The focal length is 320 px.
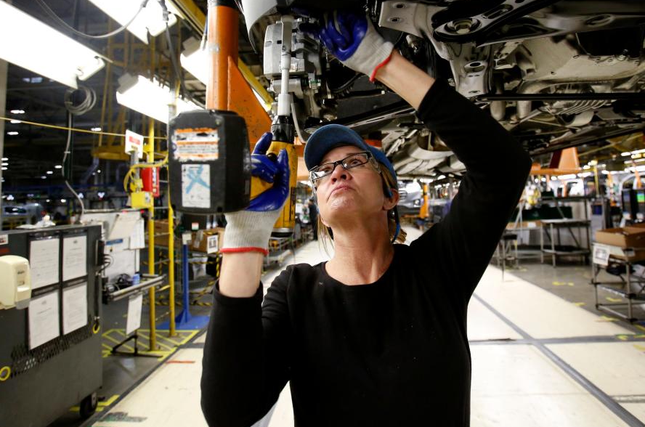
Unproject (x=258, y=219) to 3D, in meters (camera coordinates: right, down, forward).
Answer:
(-0.15, 0.01, 0.76)

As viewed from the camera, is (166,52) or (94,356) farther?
(166,52)

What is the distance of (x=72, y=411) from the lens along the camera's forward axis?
2.62 meters

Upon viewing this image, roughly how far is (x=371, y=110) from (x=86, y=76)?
216cm

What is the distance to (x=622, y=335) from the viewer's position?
11.6 feet

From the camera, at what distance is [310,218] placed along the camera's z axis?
11390 millimetres

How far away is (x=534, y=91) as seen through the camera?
76.4 inches

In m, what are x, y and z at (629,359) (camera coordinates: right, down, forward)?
(2.94, 1.40, 3.01)

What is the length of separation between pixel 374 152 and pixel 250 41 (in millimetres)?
831

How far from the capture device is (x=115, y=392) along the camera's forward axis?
2.82 meters

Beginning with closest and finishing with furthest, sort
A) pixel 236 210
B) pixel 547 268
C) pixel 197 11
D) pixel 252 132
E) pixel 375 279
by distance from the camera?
pixel 236 210 < pixel 375 279 < pixel 252 132 < pixel 197 11 < pixel 547 268

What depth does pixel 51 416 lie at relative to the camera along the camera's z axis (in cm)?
218

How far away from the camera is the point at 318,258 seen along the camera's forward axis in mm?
8328

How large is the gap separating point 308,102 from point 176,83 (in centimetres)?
196

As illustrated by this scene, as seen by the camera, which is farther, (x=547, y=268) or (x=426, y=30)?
(x=547, y=268)

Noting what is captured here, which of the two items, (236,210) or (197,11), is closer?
(236,210)

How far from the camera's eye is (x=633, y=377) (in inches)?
107

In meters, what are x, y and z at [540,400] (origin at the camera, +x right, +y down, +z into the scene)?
(1.69, 1.45, 2.45)

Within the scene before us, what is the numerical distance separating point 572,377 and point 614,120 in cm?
219

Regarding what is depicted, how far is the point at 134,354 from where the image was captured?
135 inches

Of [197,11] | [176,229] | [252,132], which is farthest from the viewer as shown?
[176,229]

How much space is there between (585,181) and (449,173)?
30.3 feet

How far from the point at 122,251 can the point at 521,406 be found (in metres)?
3.86
